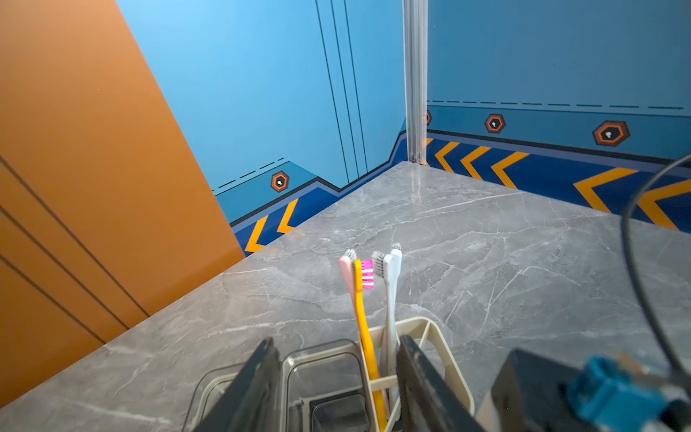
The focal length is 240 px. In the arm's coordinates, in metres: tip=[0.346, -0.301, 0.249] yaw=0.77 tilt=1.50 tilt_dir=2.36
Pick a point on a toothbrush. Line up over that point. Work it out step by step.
Toothbrush: at (361, 264)
Where the gripper would land: below the image
Offset right in the image ≈ 0.011 m
Offset up in the image ≈ 0.089 m
Image right, in the arm's axes = (cos(yaw), sin(yaw)) = (cos(0.77), sin(0.77)) = (0.718, 0.696)
Image up, in the arm's axes = (-sin(yaw), cos(yaw)) = (-0.696, 0.718)
Move = offset right × image right + offset up × image up = 0.011 × (0.718, 0.696) + 0.089 × (-0.696, 0.718) = (-0.054, 0.072) m
Goal = tip + move = (0.346, -0.301) + (-0.054, 0.072) = (0.292, -0.229) m
Distance to move = √((-0.054)² + 0.072²) = 0.090 m
Lined up already (within 0.02 m)? 0.090 ≥ 0.02, so no
